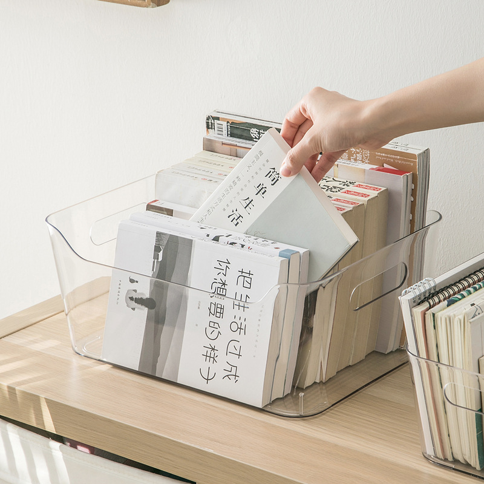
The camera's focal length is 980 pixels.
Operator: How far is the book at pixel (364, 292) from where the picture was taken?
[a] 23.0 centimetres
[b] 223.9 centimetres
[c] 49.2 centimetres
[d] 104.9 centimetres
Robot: [d]
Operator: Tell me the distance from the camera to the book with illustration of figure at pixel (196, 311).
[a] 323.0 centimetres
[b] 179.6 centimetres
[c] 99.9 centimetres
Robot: [c]
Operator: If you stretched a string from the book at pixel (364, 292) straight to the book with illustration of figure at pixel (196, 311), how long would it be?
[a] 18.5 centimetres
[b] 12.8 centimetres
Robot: [a]
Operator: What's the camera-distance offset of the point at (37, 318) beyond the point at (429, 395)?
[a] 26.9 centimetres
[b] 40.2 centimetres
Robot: [a]
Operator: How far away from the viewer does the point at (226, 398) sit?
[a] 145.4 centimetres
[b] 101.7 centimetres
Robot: [b]
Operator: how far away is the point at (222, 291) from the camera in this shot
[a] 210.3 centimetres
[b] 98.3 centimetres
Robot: [b]
